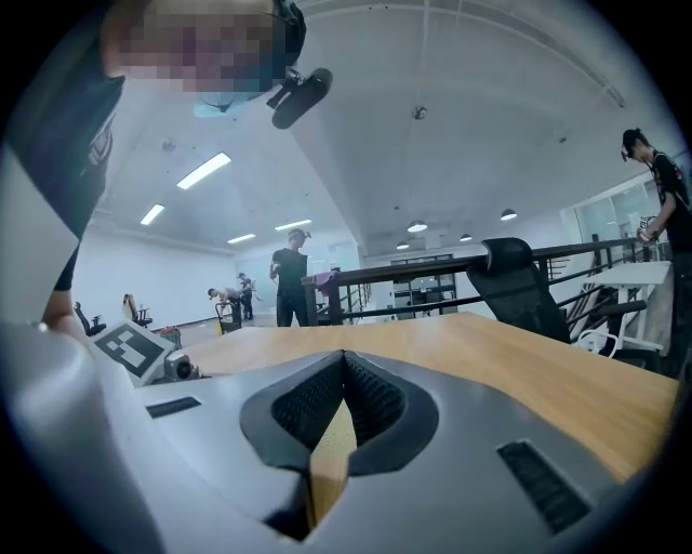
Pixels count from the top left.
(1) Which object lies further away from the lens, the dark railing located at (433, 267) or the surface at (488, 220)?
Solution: the surface at (488, 220)
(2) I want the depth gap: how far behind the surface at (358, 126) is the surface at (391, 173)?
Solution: 4.2 ft
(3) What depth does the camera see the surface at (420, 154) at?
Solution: 9.0 ft
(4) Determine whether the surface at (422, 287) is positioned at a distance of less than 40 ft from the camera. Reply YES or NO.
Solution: YES
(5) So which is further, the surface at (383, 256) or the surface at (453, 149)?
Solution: the surface at (383, 256)
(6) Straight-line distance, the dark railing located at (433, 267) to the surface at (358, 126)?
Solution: 9.0 ft
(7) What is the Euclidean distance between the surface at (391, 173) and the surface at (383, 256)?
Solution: 12.1 ft
